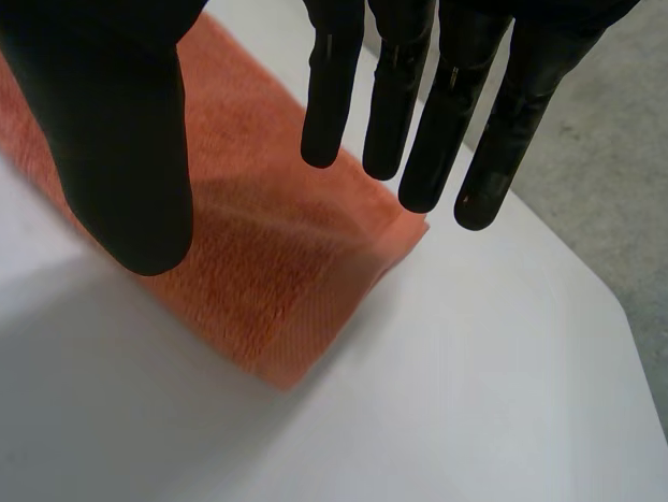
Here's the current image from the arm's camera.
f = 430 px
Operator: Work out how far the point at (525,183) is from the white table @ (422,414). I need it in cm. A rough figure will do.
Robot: 51 centimeters.
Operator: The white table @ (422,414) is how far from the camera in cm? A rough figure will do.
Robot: 21 centimeters.
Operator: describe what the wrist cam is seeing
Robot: A black robotic hand reaches in from the top of the frame over an orange towel lying on a white table. A grey floor is visible past the table edge on the right.
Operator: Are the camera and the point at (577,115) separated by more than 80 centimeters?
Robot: No.
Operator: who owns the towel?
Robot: Can't tell from the photo.
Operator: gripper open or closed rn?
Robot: It's open, with a wide gap between the thumb and the fingers.
